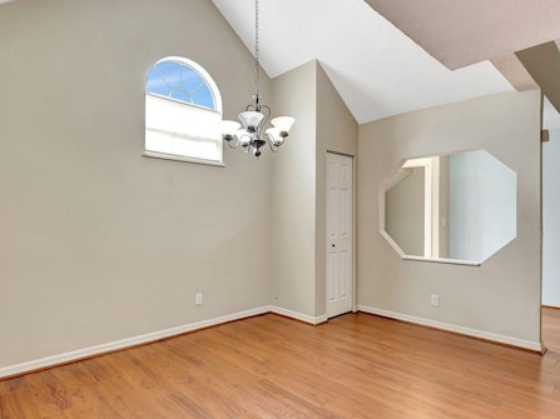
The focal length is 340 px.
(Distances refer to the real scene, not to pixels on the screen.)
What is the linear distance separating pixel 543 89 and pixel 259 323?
389 cm

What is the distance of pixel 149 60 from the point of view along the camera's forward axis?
141 inches

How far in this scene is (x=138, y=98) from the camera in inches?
136

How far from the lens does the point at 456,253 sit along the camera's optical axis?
6.35 m

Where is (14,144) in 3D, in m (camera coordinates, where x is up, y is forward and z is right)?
(0.53, 2.66, -2.17)

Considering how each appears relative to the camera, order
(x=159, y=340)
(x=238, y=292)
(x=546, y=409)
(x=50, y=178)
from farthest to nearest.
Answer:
(x=238, y=292) > (x=159, y=340) > (x=50, y=178) > (x=546, y=409)

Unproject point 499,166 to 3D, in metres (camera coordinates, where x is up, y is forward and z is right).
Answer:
(0.67, 5.85, 3.54)

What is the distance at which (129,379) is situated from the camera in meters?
2.58

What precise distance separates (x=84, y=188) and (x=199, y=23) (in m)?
2.38

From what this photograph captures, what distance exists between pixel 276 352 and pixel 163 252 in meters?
1.57

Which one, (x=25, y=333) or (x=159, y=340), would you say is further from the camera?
(x=159, y=340)

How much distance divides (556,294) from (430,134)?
10.6ft

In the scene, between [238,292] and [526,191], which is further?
[238,292]

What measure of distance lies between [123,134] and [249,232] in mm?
1891

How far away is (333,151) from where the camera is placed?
448 cm

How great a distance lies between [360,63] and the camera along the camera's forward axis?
3998 mm

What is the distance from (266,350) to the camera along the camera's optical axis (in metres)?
3.25

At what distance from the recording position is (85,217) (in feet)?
9.88

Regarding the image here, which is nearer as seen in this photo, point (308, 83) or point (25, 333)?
point (25, 333)

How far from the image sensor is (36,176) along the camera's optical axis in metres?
2.76

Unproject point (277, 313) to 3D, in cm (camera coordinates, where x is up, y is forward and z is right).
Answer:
(-141, 450, -5)

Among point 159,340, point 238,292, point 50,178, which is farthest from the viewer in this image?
point 238,292

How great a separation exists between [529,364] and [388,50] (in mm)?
3274
